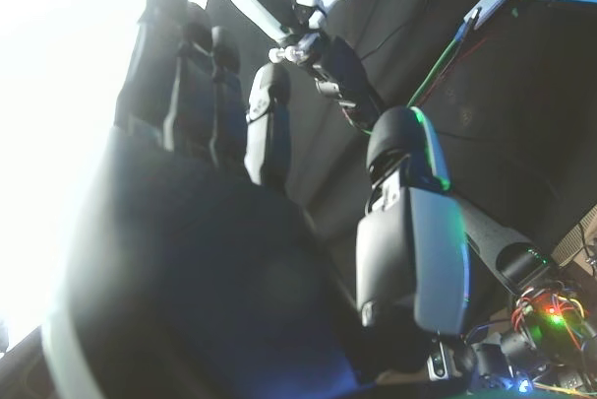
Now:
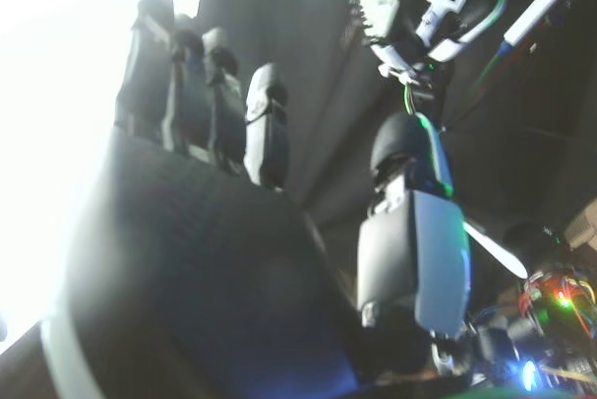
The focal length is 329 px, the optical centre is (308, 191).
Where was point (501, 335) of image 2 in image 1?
[494, 350]
